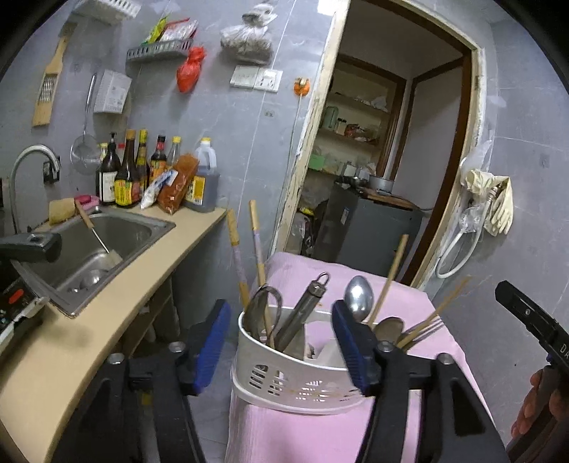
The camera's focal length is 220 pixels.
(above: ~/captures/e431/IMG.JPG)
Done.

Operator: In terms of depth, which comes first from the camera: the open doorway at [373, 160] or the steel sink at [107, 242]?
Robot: The steel sink is in front.
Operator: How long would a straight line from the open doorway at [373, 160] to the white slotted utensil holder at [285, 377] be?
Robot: Approximately 215.5cm.
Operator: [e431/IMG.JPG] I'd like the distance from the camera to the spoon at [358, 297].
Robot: The camera is 23.8cm from the spoon at [358, 297].
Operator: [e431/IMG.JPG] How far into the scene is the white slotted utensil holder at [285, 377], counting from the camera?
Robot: Its depth is about 18.7cm.
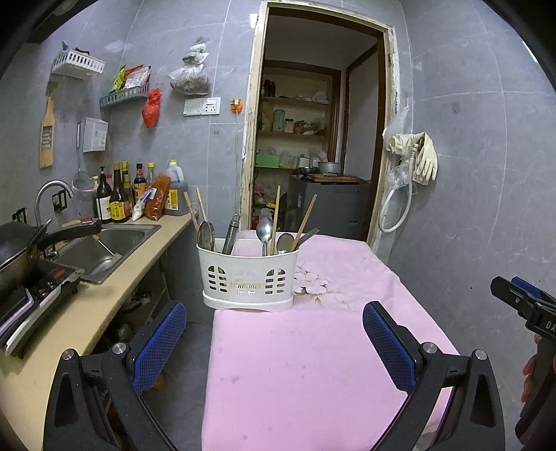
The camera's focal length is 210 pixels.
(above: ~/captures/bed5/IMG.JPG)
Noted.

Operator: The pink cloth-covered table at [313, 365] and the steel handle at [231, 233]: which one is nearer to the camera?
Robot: The pink cloth-covered table is nearer.
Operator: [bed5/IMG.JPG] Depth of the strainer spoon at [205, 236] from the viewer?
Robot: 37.8cm, roughly.
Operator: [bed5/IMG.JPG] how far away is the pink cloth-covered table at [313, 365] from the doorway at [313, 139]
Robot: Roughly 228.7cm in a straight line.
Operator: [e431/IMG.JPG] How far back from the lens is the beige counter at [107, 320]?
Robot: The camera is 24.7cm from the beige counter at [107, 320].
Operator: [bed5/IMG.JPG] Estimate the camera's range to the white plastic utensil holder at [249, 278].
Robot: Roughly 37.5cm from the viewpoint.
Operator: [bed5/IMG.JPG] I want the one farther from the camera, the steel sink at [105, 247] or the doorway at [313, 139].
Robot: It's the doorway.
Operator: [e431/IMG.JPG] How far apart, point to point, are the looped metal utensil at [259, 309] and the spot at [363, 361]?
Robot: 12.9cm or so.
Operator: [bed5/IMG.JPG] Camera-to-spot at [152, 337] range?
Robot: Close to 7.3cm.
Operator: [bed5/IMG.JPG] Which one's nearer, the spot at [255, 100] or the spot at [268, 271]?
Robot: That's the spot at [268, 271].
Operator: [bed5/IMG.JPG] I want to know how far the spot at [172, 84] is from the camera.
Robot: The camera is 65.6cm from the spot at [172, 84].
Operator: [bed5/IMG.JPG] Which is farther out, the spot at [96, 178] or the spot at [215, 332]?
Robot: Probably the spot at [96, 178].
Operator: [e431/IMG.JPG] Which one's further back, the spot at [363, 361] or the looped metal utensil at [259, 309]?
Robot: The looped metal utensil at [259, 309], I'd say.
